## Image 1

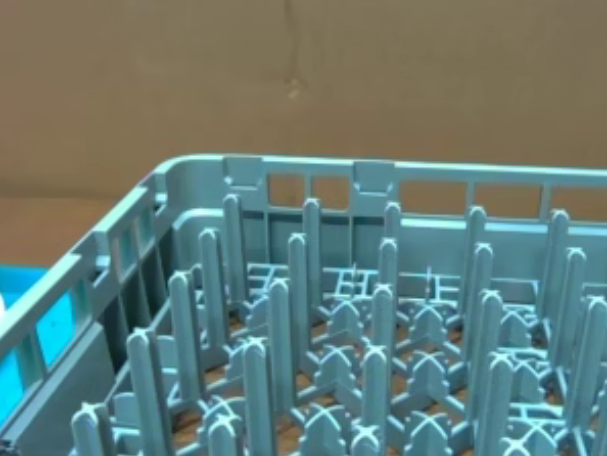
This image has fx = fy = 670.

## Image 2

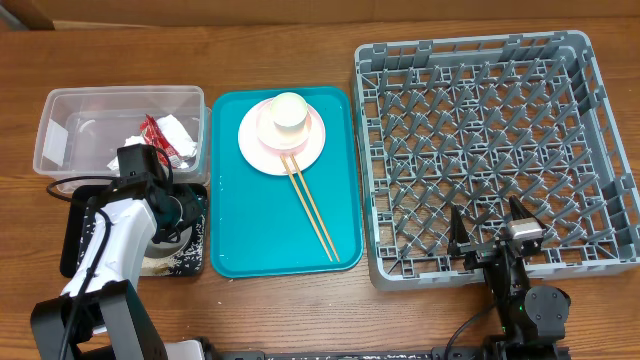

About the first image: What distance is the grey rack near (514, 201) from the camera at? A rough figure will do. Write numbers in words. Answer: forty-eight centimetres
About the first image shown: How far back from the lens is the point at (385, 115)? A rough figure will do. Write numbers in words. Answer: fifty-eight centimetres
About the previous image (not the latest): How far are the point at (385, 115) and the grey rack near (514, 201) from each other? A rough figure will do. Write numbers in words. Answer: fifteen centimetres
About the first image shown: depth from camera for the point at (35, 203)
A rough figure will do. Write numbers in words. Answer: sixty-nine centimetres
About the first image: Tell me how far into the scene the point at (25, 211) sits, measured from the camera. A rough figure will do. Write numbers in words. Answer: sixty-seven centimetres
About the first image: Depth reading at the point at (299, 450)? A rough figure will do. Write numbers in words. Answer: thirty-three centimetres
